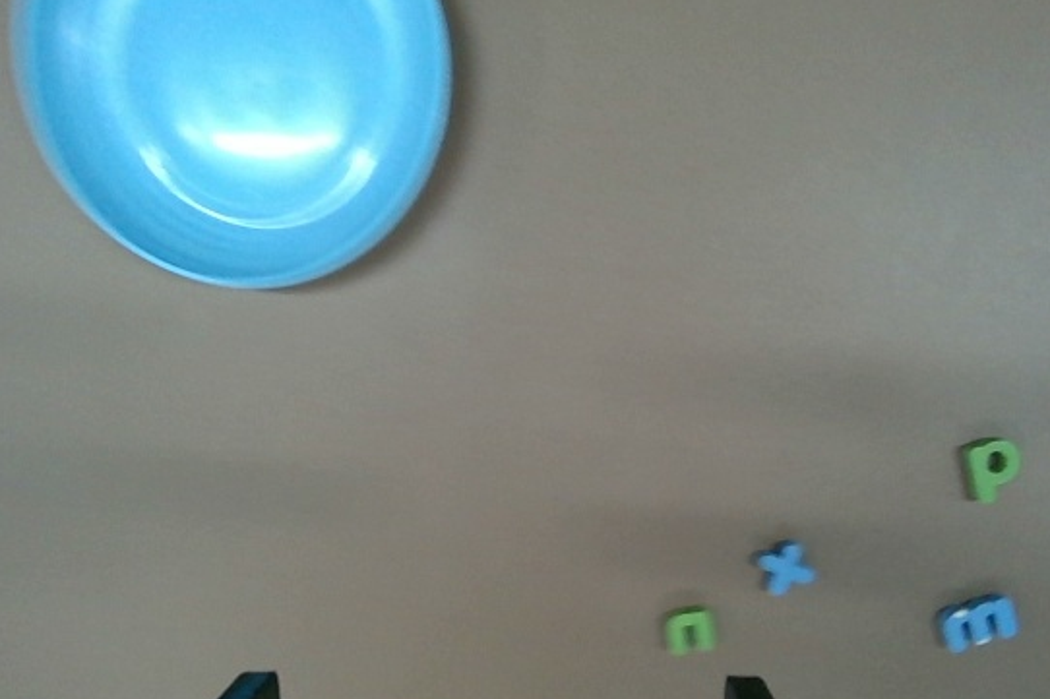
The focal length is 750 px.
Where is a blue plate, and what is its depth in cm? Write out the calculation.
Location: (239, 115)
Endpoints: (31, 124), (444, 124)
Size in pixels = 444 - 31 = 413 px
Real size ≈ 19.4 cm
Distance from the camera = focal length * real size / size in pixels = 750 * 19.4 / 413 = 35.2 cm
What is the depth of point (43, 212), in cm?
38.1
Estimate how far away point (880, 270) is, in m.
0.375
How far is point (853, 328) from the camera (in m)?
0.382
